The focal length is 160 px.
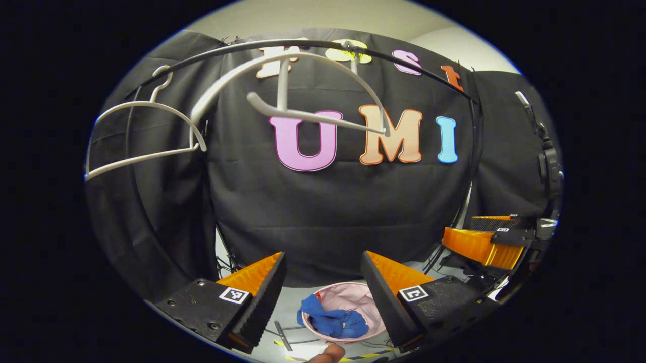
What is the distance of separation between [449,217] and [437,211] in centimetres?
12.9

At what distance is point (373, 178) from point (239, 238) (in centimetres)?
81.8

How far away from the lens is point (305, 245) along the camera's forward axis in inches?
31.41

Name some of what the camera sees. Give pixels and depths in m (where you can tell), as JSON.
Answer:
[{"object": "dark rail", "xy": [359, 50]}, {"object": "blue garment", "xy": [333, 319]}, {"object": "white hangers", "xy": [282, 108]}, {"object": "pink laundry hamper", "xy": [353, 297], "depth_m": 0.547}]

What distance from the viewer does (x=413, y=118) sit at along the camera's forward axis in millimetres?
611

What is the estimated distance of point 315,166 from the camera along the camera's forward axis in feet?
2.21

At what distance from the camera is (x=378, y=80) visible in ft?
1.90

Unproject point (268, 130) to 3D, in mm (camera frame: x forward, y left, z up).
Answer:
(652, 243, 273)

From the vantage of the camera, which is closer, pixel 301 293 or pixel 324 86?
pixel 324 86

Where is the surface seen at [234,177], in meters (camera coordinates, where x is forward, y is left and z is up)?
(0.694, 0.422, 0.036)

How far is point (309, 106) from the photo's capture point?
2.022ft

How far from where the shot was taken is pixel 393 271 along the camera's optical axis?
0.09 m

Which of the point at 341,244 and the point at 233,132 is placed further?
the point at 341,244

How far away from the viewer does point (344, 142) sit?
63.9cm

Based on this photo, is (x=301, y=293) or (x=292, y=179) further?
(x=301, y=293)

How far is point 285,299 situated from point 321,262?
433mm

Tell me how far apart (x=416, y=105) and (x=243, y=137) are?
85.3 centimetres

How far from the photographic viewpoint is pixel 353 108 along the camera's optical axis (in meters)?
0.61
